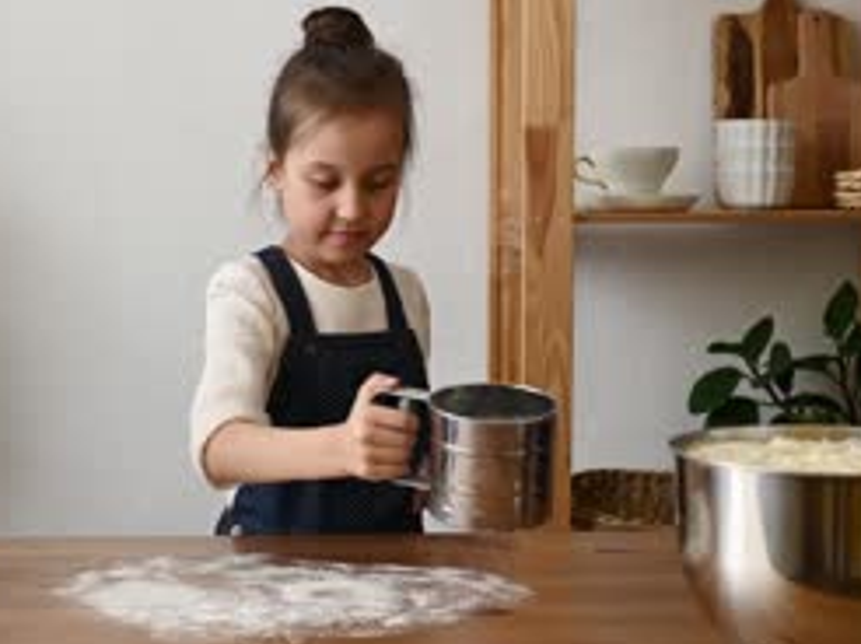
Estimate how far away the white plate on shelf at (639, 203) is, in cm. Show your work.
Edges: (580, 202), (697, 202)
Actual size ≈ 19.1 cm
Size in the image = 697 - 580 = 117 px
Focal length ≈ 1690 px
Distance = focal length * actual size / size in the image = 1690 * 19.1 / 117 = 275.9 cm
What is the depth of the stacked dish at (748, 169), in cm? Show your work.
Edges: (754, 118), (754, 208)
Actual size ≈ 15.0 cm
Size in the image = 208 - 118 = 90 px
Distance = focal length * actual size / size in the image = 1690 * 15.0 / 90 = 281.7 cm
